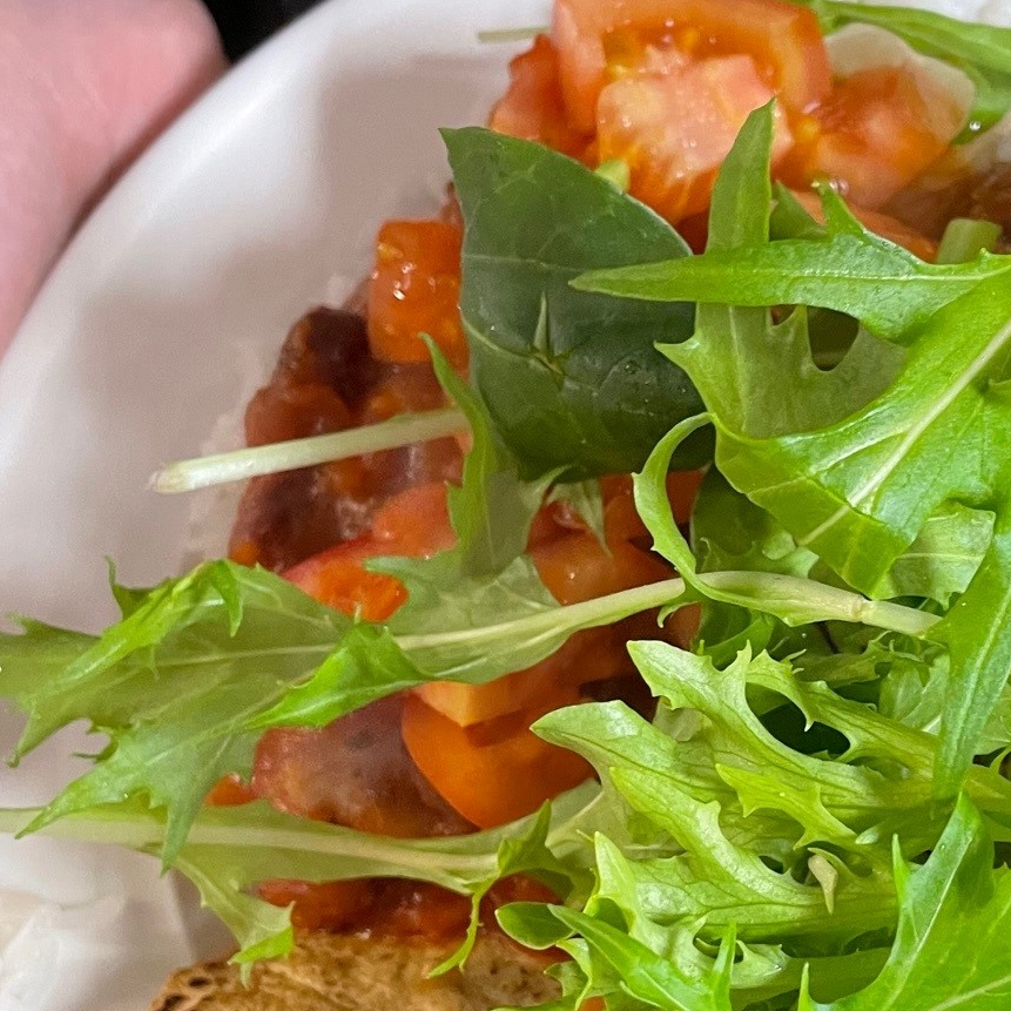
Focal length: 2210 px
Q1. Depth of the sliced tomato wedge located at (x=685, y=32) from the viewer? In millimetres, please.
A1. Approximately 346 mm

